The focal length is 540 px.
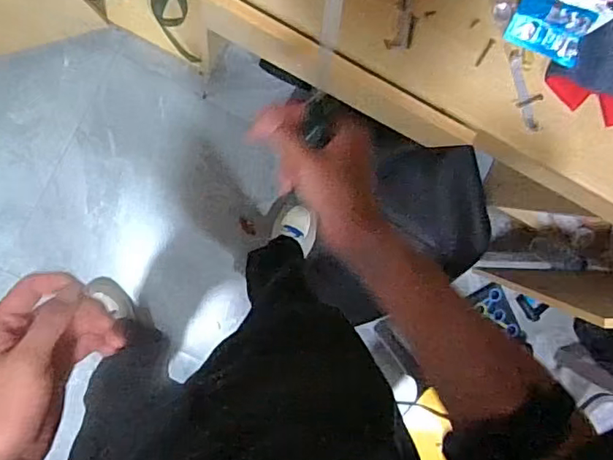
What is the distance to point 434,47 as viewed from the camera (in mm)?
659

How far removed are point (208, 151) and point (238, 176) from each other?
97mm

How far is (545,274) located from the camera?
1.422 meters

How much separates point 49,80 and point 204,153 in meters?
0.394

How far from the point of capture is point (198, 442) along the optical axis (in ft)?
1.731

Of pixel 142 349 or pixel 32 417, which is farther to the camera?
pixel 142 349

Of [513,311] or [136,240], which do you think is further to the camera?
[513,311]

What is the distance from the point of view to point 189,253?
133.1cm

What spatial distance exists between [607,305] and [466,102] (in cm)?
93.0

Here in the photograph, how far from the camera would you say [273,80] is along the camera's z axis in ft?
4.183

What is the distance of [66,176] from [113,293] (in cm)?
29.9

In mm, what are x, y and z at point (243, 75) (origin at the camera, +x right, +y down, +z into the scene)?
(-153, -375, 1285)

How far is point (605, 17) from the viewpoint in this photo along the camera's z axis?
63.9cm

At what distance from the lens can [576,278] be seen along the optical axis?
137.8cm

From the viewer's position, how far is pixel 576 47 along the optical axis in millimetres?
655

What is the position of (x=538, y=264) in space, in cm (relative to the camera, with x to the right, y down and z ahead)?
(60.8, 8.7, 142.4)

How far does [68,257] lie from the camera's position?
1285mm

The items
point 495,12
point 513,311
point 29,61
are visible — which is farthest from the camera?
point 513,311

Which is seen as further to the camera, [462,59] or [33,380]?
[462,59]

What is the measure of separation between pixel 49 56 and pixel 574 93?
1120 mm

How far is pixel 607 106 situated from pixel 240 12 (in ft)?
1.581

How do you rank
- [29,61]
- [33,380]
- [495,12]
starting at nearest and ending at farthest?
1. [33,380]
2. [495,12]
3. [29,61]

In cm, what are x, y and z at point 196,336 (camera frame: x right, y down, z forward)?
(-26.9, 25.7, 133.6)
